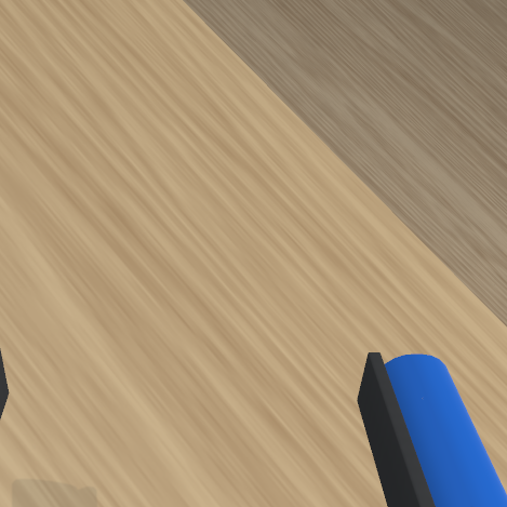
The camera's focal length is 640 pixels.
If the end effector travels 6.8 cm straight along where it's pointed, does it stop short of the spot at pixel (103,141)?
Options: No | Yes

Yes

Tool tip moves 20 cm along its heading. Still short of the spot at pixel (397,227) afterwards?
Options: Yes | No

No

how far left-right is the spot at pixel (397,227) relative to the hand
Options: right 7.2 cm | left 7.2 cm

right 7.2 cm

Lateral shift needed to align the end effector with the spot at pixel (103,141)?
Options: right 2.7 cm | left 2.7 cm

left 2.7 cm

